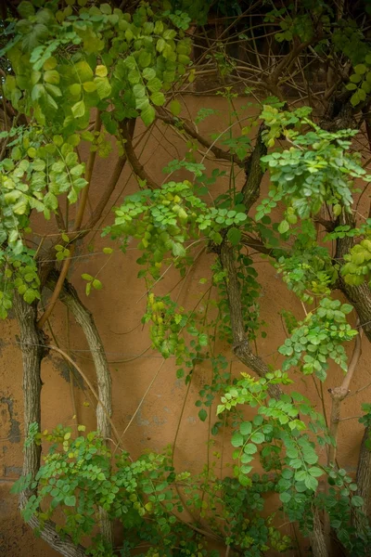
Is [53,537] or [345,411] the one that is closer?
[53,537]

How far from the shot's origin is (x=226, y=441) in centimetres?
275

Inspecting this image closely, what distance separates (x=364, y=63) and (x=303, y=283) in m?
0.83

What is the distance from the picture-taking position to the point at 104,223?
8.95 ft

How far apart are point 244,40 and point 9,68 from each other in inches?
40.0

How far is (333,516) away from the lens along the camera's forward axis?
7.46 feet

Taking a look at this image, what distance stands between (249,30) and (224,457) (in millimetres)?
2067

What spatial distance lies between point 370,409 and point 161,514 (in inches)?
40.2

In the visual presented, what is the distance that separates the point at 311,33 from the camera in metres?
2.04

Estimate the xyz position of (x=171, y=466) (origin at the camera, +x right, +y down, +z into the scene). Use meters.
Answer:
(-0.07, 0.87, 2.51)

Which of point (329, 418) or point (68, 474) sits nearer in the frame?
point (68, 474)

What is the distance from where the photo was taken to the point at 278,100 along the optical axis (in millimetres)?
2148

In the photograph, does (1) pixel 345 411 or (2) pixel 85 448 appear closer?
(2) pixel 85 448

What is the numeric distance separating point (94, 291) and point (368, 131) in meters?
1.53

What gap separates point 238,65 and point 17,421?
2142 mm

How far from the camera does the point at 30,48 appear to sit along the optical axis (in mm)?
1372

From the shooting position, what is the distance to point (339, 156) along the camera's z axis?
1.49m

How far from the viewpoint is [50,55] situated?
1.30 metres

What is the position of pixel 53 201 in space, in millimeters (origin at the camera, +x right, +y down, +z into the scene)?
(-384, -222, 1565)

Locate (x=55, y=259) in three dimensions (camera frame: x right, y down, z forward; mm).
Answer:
(-596, -87, 2467)

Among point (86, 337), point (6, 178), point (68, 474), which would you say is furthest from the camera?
point (86, 337)

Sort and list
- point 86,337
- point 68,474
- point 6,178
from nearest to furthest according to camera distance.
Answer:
point 6,178 < point 68,474 < point 86,337

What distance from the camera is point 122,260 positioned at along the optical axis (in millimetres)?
2768
